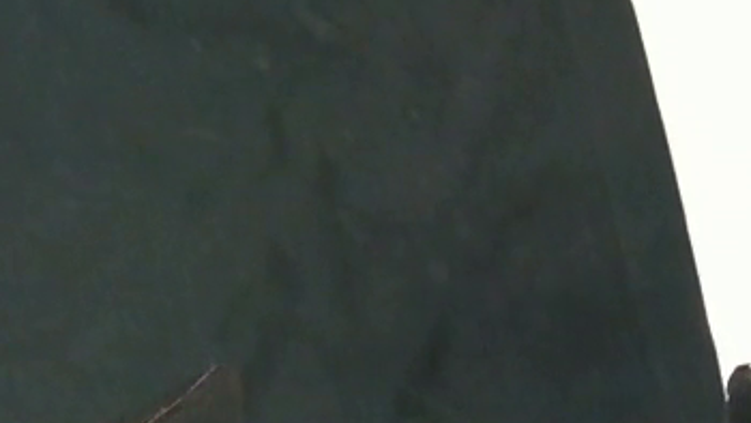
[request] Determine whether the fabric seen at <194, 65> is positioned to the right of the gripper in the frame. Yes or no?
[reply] no
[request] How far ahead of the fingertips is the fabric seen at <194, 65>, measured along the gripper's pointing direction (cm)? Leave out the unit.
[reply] 12.3
